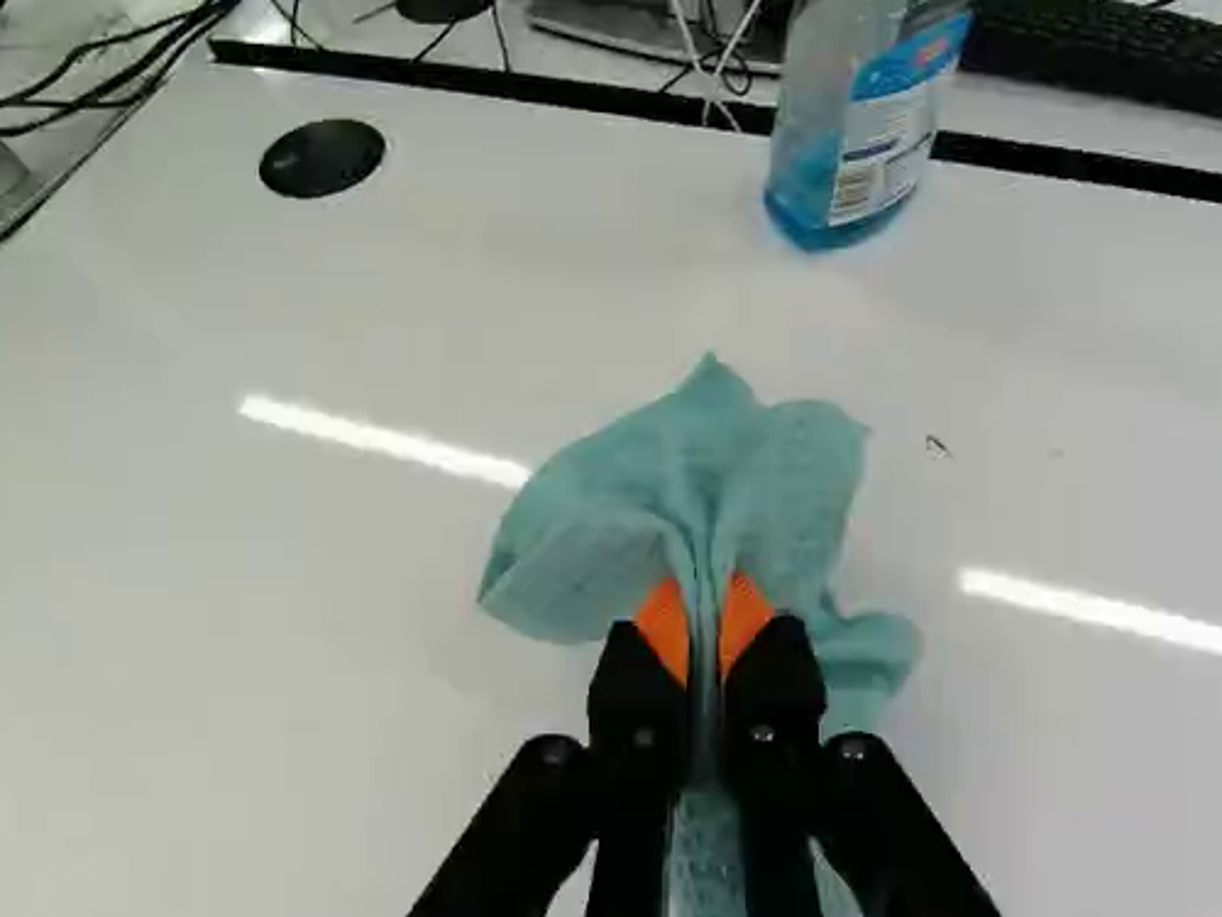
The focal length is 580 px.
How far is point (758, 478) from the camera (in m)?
0.16
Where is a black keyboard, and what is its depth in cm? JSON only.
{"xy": [1032, 33], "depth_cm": 43.2}
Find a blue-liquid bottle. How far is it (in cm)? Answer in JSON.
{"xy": [881, 20], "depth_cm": 27.8}
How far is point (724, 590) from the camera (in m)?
0.15
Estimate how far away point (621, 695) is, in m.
0.12
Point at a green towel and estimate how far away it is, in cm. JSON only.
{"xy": [707, 485], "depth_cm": 16.4}
